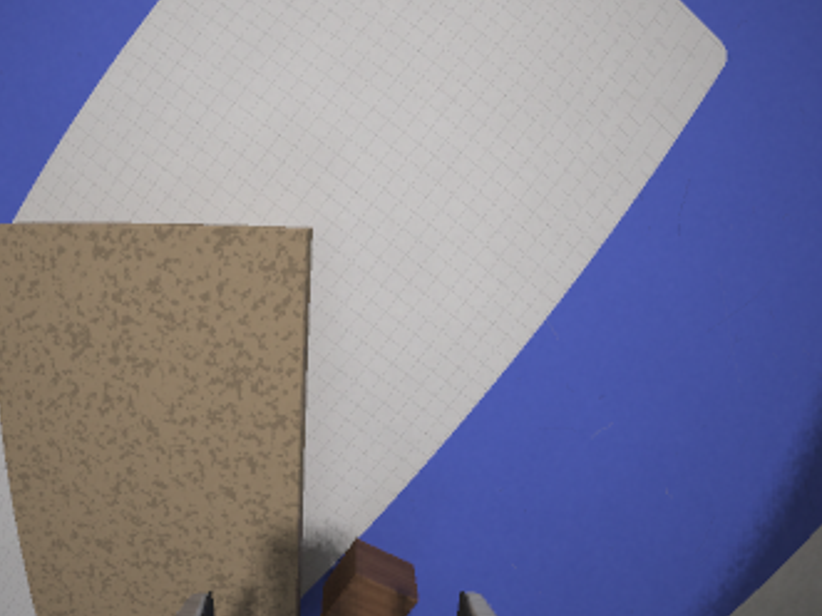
### Where does the block at pixel (368,594) sit, left or right, with respect to the gripper?
right

### Fingertips: closer than 4 in to the box at pixel (157,425)? True or false?
false

### Gripper needs to go left or right to reach the spot at pixel (542,26)?
right

### Check whether the spot at pixel (569,326) sits less than 10 in away from the jaw tips. True or false?
true

### if the hand moves 8.9 in straight ahead, does it still fall short of the block at pixel (368,594)
True or false?
false

